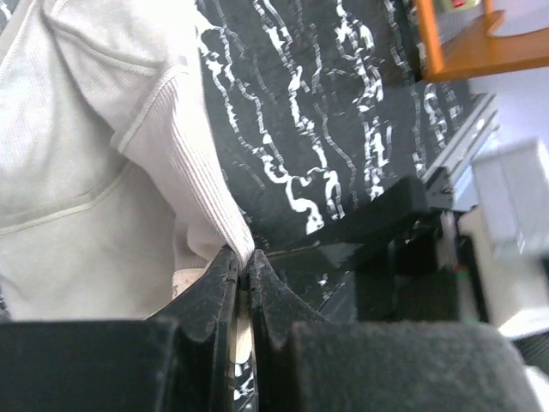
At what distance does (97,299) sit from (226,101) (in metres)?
0.159

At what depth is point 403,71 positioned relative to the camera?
43.2 cm

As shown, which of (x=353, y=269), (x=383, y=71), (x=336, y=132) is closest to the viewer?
(x=353, y=269)

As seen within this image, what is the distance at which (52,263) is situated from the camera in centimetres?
19.3

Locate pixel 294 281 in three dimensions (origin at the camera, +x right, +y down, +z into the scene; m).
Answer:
(0.018, 0.069, 0.341)

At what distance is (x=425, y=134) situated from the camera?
485 millimetres

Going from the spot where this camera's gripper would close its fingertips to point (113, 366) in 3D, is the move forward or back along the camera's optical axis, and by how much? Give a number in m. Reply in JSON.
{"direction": "back", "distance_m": 0.119}

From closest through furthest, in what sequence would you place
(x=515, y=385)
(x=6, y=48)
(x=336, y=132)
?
(x=515, y=385) → (x=6, y=48) → (x=336, y=132)

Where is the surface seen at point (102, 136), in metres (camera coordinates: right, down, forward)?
(-0.099, -0.040, 0.207)

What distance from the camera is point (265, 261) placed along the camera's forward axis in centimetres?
12.3

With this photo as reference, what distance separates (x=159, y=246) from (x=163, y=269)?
1.7cm

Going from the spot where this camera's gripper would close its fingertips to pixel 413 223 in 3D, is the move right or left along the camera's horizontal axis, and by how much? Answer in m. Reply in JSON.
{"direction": "right", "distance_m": 0.087}

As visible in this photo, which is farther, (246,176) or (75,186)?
(246,176)

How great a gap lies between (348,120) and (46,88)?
267 millimetres

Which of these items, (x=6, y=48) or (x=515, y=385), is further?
(x=6, y=48)

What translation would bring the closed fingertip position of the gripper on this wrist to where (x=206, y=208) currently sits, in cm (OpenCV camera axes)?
(-1.2, -1.8, -1.6)

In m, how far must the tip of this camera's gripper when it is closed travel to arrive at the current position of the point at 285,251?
0.095

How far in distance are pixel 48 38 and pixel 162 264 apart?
0.482ft

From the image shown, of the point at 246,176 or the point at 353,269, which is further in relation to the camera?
the point at 246,176

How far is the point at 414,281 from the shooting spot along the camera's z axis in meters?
0.204

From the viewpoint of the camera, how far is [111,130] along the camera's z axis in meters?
0.209

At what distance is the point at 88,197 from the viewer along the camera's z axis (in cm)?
20.7

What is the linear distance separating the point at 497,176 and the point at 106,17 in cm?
17.9

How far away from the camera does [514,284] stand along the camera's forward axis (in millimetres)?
158

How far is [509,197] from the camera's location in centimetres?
13.7

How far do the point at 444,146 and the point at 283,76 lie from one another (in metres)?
0.318

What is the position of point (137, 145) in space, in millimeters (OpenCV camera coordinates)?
(-61, -27, 161)
